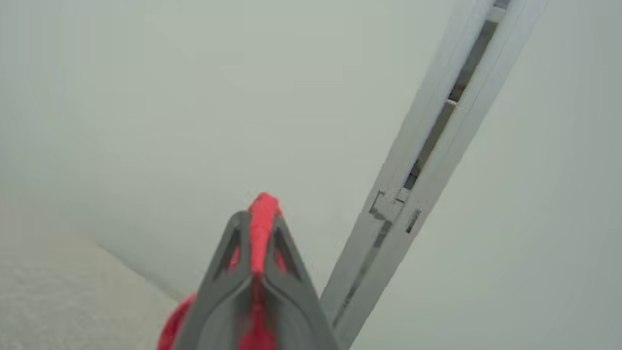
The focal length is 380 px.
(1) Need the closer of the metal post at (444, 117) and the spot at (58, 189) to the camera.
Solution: Weighing the metal post at (444, 117) against the spot at (58, 189) for camera distance, the nearer is the metal post at (444, 117).
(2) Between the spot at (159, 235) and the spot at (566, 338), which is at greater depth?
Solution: Between the spot at (159, 235) and the spot at (566, 338), the more distant from the lens is the spot at (159, 235).
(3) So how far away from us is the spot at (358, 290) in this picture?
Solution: The camera is separated from the spot at (358, 290) by 0.592 m.
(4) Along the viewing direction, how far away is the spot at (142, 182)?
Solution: The camera is separated from the spot at (142, 182) by 0.697 m.
